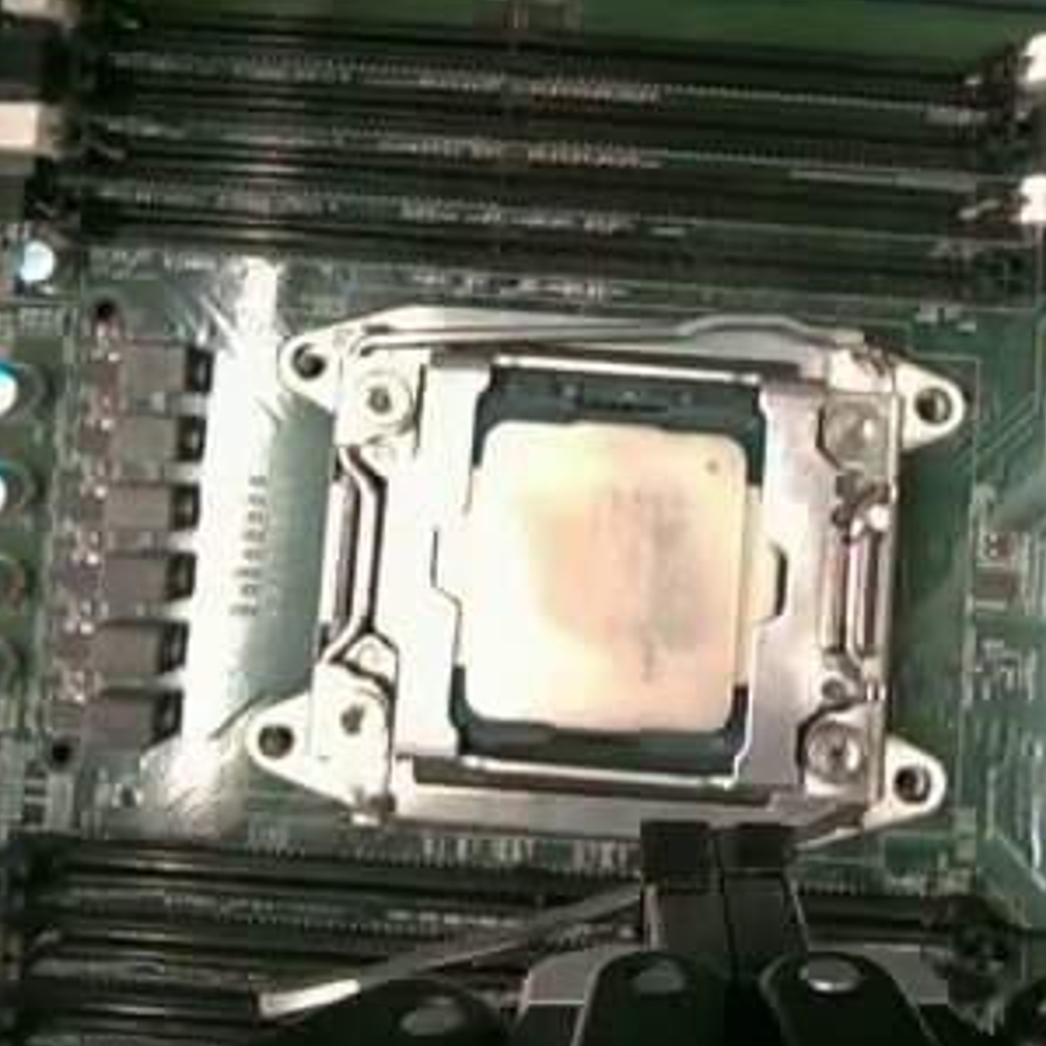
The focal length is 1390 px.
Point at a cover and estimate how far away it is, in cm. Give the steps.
Pixel: (837, 550)
Opposite edges: (560, 831), (584, 321)
Size in the image = sqrt((584 - 560)^2 + (831 - 321)^2) = 511 px
Real size: about 7.5 cm
Distance from the camera = focal length * real size / size in the image = 1390 * 7.5 / 511 = 20.4 cm
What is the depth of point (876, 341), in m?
0.210
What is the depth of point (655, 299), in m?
0.210
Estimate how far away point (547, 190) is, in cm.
21.0
